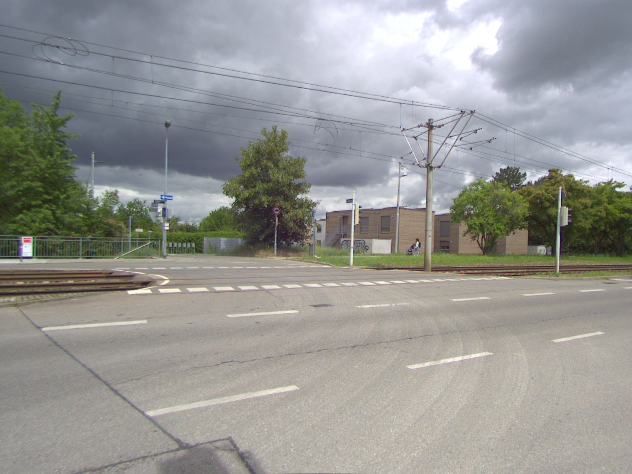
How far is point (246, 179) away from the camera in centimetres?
2905

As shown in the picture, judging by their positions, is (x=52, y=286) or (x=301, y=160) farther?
(x=301, y=160)

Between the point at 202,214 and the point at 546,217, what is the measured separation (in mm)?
57119

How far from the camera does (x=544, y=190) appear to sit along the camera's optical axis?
35649mm

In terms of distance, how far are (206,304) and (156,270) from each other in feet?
21.0

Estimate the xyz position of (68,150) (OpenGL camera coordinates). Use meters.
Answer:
(-16.64, 5.60, -26.50)

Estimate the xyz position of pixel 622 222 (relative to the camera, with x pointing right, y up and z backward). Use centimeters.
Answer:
(3584, 161, -4498)

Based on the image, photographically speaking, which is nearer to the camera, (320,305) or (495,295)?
(320,305)

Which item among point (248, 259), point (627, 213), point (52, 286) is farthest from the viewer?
point (627, 213)

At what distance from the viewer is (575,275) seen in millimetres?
17481

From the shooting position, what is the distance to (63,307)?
7.53 metres

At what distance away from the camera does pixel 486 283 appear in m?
13.4

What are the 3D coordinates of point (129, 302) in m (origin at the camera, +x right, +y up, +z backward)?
(-3.88, -1.32, -8.15)

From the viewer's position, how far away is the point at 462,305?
29.4 feet

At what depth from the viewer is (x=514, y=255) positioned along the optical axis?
32170 millimetres

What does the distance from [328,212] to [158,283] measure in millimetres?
51272

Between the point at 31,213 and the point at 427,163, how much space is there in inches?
911

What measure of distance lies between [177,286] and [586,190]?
4316cm

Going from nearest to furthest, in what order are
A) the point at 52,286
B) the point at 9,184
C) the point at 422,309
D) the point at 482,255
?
the point at 422,309 → the point at 52,286 → the point at 9,184 → the point at 482,255

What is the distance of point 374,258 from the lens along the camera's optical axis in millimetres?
23790

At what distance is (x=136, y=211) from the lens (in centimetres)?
7155

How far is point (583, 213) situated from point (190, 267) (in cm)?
3826

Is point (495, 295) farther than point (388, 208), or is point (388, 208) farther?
point (388, 208)
